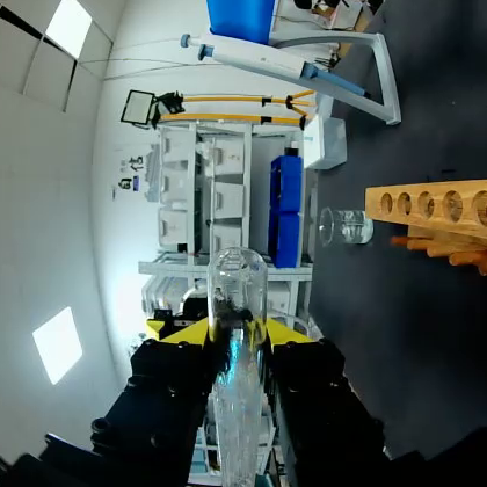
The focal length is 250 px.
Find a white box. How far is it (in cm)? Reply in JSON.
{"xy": [227, 195], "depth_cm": 173.8}
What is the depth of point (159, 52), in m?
2.138
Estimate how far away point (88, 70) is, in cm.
183.7
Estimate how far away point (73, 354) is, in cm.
184.0
